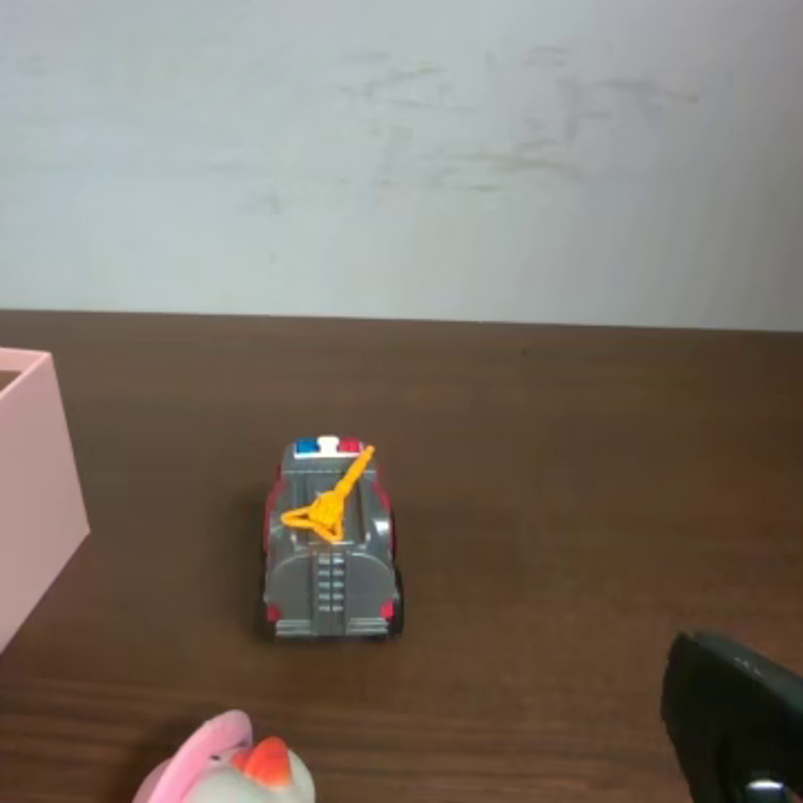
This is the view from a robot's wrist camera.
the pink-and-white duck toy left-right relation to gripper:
Left
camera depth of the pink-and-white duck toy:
22.0 centimeters
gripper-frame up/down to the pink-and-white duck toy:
12.4 centimeters down
